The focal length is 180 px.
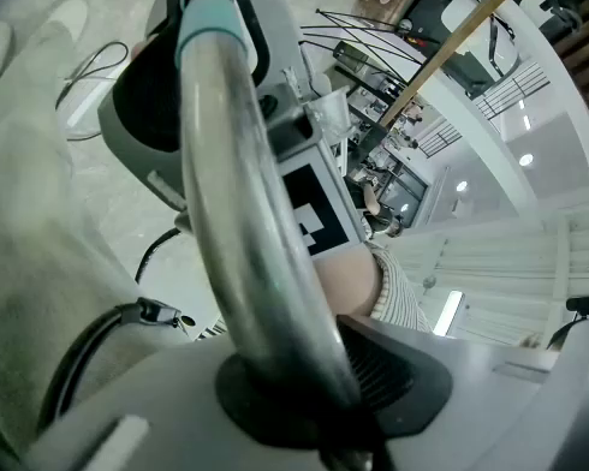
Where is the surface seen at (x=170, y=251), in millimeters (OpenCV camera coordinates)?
(-993, 132, 1349)

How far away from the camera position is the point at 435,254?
2.471 m

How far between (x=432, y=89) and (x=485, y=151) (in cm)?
76.4

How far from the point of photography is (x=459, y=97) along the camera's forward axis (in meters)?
0.892

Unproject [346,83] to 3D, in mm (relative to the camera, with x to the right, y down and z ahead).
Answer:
(495, -1631, 1520)

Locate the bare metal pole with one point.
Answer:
[236,198]

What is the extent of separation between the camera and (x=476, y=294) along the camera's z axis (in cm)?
146.5

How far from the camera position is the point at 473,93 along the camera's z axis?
90.0 centimetres

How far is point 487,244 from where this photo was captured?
5.286 ft

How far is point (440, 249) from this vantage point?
2415mm

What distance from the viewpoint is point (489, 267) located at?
1445 mm

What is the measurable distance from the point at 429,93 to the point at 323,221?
1.845m

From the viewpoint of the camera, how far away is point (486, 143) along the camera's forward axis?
94.8 cm

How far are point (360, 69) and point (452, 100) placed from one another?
0.926 meters
